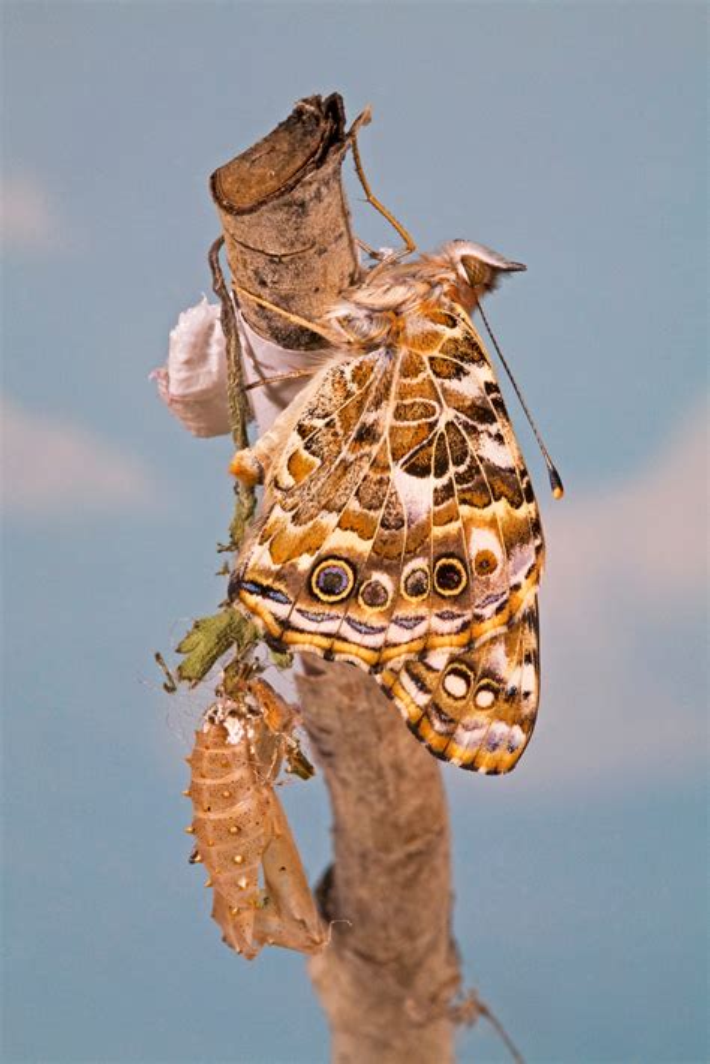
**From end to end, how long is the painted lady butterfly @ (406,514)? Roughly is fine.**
4 cm

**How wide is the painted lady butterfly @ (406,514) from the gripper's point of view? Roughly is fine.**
3 cm

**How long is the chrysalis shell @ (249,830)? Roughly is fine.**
2 cm

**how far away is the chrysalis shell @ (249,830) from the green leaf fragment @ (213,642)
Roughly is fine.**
2 cm

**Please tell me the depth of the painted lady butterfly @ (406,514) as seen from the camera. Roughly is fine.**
15 cm

